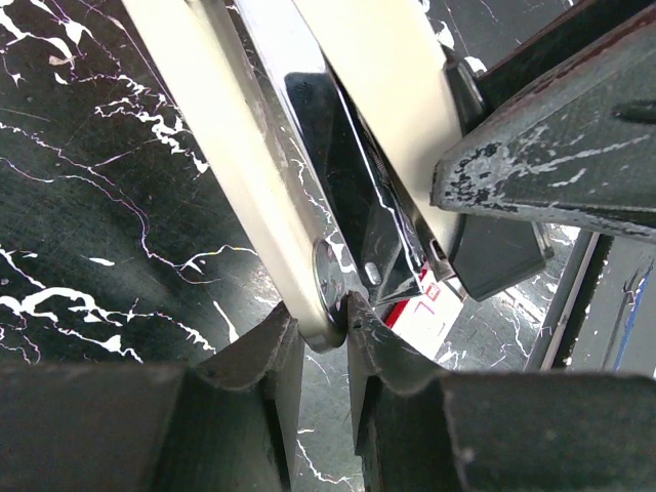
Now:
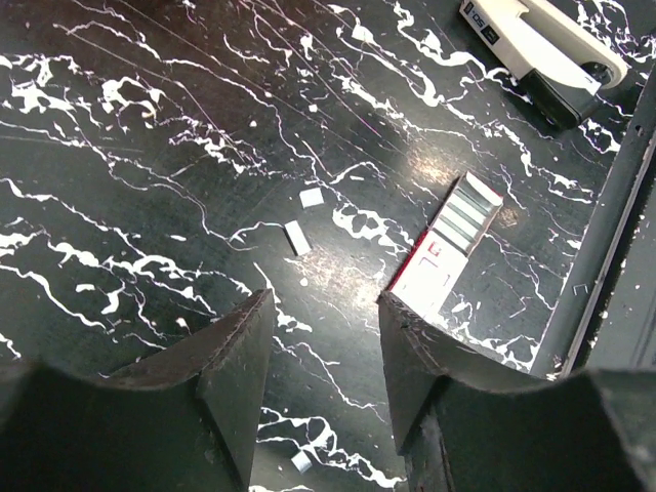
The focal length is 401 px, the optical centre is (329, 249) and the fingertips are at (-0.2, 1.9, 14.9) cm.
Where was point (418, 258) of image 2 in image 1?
[414, 303]
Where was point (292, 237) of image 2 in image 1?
[268, 269]
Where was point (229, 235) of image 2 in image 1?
[180, 261]
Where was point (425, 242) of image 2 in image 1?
[423, 283]
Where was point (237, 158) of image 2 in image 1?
[199, 150]
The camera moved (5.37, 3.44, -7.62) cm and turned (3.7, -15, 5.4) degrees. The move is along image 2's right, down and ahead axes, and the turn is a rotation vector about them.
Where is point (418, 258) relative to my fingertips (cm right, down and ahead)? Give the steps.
In image 1: (414, 303)
Lens distortion: small
Without the rotation = (414, 303) rotated by (-3.7, 15, -5.4) degrees = (541, 322)
Disparity in x = 541 - 418 = 123 px
Pixels from centre = 541 - 329 = 212 px
Depth = (focal length · move right - pixels from centre · move ahead) / disparity = (401 · 5.37 - 212 · (-7.62)) / 123 = (2153.37 - (-1615.44)) / 123 = 3768.81 / 123 = 30.6 cm
Right of the camera = (x - centre x) · depth / focal length = (418 - 329) · 30.6 / 401 = 6.8 cm
Down from the camera = (y - centre y) · depth / focal length = (258 - 249) · 30.6 / 401 = 0.7 cm
Offset = (right, down, depth) - fingertips = (6.8, 0.7, 30.6) - (-0.2, 1.9, 14.9) = (7.0, -1.2, 15.7) cm
Between the fingers? no
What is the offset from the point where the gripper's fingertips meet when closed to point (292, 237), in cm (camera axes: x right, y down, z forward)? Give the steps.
In image 1: (268, 269)
Lens distortion: small
Without the rotation = (268, 269) rotated by (-3.7, 15, -5.4) degrees = (377, 296)
Disparity in x = 377 - 292 = 85 px
Pixels from centre = 377 - 329 = 48 px
Depth = (focal length · move right - pixels from centre · move ahead) / disparity = (401 · 5.37 - 48 · (-7.62)) / 85 = (2153.37 - (-365.76)) / 85 = 2519.13 / 85 = 29.6 cm
Right of the camera = (x - centre x) · depth / focal length = (292 - 329) · 29.6 / 401 = -2.7 cm
Down from the camera = (y - centre y) · depth / focal length = (237 - 249) · 29.6 / 401 = -0.9 cm
Offset = (right, down, depth) - fingertips = (-2.7, -0.9, 29.6) - (-0.2, 1.9, 14.9) = (-2.5, -2.8, 14.7) cm
Between the fingers? no
